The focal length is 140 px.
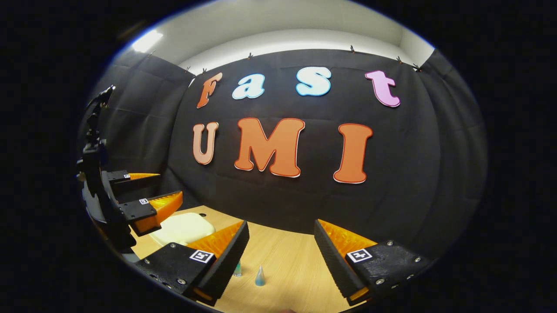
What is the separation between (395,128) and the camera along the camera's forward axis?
0.465 metres

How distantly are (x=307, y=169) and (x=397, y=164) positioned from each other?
0.439 metres

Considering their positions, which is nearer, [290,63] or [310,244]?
[310,244]

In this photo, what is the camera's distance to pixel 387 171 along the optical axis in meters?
0.496

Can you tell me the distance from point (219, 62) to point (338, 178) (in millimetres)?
1467

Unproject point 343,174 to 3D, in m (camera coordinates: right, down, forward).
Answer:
(0.278, 0.068, 0.569)

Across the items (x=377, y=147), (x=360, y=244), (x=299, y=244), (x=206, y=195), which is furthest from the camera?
(x=206, y=195)

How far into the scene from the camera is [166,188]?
92.6 centimetres

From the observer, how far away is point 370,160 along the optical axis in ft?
1.713

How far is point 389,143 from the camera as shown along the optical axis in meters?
0.484

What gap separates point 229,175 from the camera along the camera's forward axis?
76.3 cm

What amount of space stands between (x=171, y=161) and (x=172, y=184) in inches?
9.17

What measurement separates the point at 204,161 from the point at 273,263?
2.526 ft

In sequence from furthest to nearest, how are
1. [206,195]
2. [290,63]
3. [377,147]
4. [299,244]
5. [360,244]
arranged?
[206,195] → [290,63] → [299,244] → [377,147] → [360,244]

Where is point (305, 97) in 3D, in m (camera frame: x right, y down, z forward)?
(0.121, -0.347, 0.608)

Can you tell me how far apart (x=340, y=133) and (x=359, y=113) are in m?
0.147

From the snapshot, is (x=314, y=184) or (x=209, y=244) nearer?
(x=209, y=244)

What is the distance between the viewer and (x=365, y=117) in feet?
1.687

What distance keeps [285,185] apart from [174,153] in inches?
39.42

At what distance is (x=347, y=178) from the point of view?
0.564 m

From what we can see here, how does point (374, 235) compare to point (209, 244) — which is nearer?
point (209, 244)

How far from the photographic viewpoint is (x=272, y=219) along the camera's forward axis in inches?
28.13

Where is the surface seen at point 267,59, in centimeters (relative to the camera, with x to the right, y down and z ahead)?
(-8.8, -77.5, 69.9)
